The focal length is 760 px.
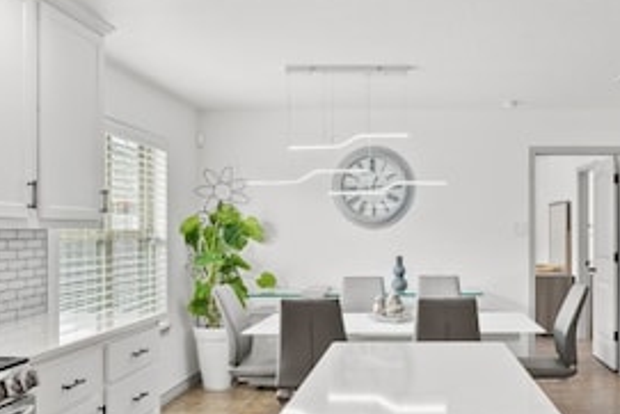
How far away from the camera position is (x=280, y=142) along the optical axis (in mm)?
6724

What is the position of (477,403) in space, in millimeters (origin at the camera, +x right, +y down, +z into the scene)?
(403, 474, 1787)

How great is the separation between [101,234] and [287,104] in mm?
2108

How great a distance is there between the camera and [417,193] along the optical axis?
653 cm

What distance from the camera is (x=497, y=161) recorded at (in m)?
6.49

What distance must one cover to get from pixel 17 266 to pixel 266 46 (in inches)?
69.8

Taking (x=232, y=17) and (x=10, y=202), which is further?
(x=232, y=17)

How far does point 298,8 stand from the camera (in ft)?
12.2

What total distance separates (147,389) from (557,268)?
7104 mm

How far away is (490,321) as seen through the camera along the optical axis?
4591 mm

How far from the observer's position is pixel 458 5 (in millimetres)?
3564

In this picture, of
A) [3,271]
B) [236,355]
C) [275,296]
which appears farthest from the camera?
[275,296]

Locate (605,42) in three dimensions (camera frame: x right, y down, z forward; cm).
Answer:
(166, -92, 412)

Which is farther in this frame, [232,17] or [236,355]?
[236,355]

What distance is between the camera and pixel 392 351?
257 centimetres

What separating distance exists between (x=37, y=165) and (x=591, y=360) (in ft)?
18.3

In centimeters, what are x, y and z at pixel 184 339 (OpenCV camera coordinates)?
(-96, 105, 618)

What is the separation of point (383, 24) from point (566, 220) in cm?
640

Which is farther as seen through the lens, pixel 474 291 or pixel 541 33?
pixel 474 291

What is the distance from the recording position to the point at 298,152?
675cm

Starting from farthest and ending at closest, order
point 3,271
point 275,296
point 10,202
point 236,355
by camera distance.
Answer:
point 275,296, point 236,355, point 3,271, point 10,202

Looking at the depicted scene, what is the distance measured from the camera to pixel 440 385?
79.0 inches

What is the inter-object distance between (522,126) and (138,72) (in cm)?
317
